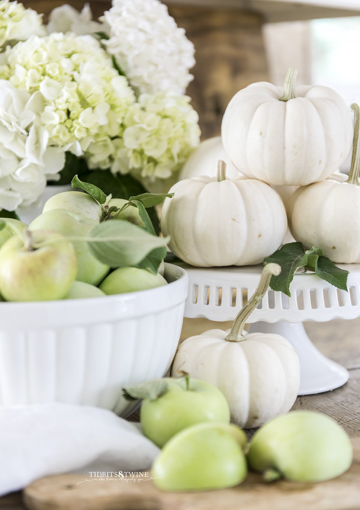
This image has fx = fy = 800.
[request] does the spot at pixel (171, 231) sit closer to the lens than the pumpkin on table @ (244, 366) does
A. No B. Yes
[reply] A
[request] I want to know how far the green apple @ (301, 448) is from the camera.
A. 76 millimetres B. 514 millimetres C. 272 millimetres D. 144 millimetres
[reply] B
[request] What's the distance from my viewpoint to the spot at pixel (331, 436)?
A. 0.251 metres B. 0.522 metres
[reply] B
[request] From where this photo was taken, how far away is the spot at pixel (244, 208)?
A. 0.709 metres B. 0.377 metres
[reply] A
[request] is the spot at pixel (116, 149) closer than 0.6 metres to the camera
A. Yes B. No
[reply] B
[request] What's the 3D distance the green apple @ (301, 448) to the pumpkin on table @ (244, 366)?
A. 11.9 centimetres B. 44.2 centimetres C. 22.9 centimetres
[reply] A
